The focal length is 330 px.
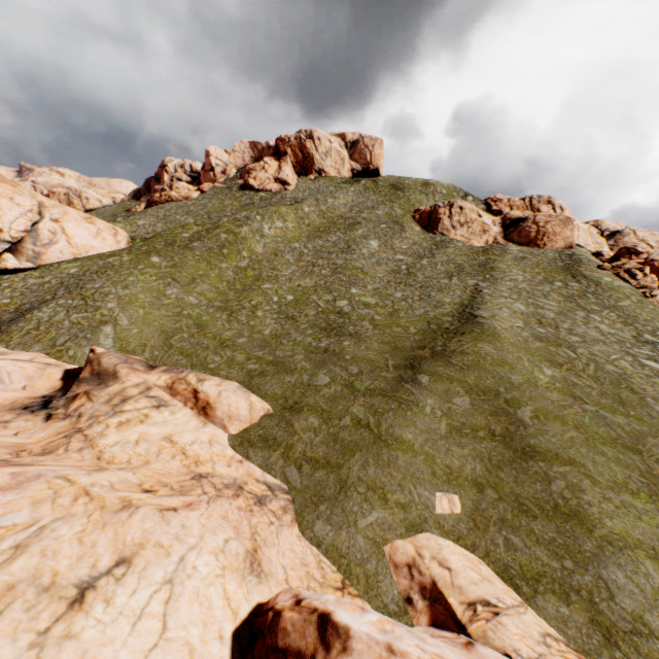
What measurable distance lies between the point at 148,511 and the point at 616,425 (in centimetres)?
2231

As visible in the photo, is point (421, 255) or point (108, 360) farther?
point (421, 255)

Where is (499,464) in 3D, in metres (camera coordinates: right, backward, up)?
(7.99, -15.45, -6.35)

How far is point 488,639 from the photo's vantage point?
30.0ft

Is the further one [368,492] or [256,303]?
[256,303]

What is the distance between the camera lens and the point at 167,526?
27.2 ft

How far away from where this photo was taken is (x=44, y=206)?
3453 centimetres

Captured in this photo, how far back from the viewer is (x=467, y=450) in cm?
1634

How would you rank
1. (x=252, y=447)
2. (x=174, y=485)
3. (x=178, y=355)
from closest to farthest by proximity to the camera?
(x=174, y=485) < (x=252, y=447) < (x=178, y=355)

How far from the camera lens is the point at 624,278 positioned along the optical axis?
121 feet

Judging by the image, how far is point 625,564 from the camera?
11312 mm

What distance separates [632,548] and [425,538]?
24.0 ft

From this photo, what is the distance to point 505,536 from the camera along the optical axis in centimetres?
1245

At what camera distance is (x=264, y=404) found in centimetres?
1953

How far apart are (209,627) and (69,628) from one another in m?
2.72

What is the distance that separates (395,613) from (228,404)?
39.1 ft

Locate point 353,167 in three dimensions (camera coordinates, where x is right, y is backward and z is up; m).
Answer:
(5.82, -79.31, 39.04)

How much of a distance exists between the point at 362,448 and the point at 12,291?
108 feet

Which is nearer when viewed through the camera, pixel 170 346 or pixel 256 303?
pixel 170 346

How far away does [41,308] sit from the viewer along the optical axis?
2530 centimetres

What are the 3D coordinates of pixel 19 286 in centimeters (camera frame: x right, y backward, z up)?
(-2750, -2919, 379)

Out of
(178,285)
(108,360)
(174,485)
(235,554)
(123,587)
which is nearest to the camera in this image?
(123,587)

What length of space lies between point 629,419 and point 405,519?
49.4 ft
